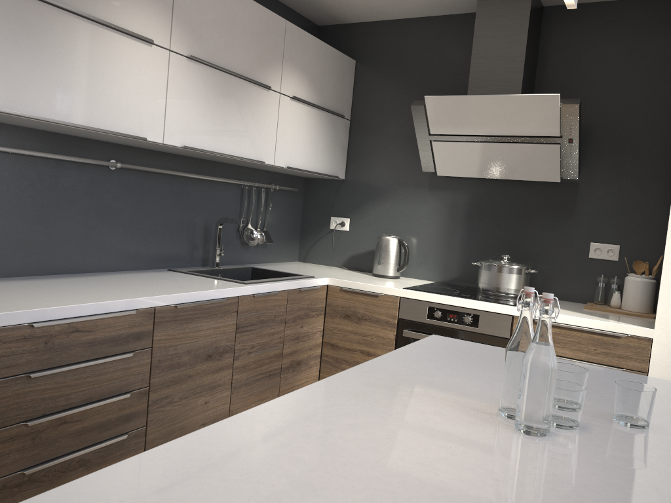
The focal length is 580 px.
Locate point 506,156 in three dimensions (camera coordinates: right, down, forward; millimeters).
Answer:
(956, -530, 3255)

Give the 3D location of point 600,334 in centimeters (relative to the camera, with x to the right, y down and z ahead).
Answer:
(120, 38, 264)

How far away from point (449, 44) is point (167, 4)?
71.7 inches

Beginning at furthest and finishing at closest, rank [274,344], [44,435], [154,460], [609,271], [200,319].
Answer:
[609,271] → [274,344] → [200,319] → [44,435] → [154,460]

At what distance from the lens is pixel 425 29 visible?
365 cm

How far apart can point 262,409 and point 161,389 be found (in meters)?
1.32

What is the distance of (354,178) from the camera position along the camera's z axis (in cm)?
391

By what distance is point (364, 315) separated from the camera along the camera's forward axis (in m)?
3.22

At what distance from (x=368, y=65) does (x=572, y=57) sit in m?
1.27

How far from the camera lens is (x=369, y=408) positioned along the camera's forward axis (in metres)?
1.16

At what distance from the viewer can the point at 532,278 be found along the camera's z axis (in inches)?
132

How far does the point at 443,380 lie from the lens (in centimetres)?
140

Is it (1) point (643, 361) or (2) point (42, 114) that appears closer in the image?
(2) point (42, 114)

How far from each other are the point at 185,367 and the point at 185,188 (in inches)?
43.1

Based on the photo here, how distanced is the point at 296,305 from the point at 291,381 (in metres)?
0.42

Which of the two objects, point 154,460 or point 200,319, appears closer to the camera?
point 154,460

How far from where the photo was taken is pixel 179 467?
826 millimetres

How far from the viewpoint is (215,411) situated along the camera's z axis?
259 centimetres

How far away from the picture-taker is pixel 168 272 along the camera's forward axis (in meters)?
2.90

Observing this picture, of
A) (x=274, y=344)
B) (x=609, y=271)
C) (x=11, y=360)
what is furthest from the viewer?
(x=609, y=271)

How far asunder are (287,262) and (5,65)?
232 cm

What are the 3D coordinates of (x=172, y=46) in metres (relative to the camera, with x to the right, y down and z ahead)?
(-0.70, -0.88, 2.49)

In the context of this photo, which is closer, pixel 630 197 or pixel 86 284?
pixel 86 284
